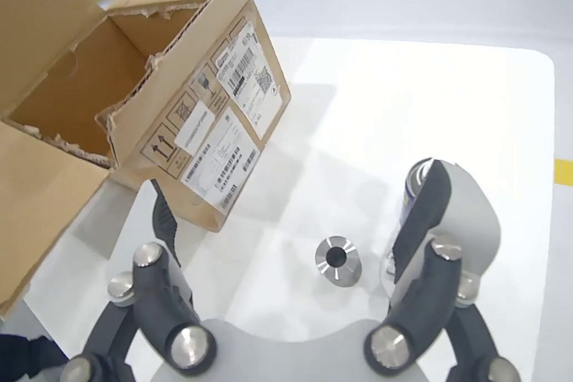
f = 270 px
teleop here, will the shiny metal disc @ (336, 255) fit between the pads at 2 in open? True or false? True
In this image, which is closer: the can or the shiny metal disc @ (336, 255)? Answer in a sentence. Weighing the can against the shiny metal disc @ (336, 255) for camera distance, the nearer is the can.
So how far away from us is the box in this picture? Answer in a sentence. Looking through the camera, the box is about 8.1 in away.
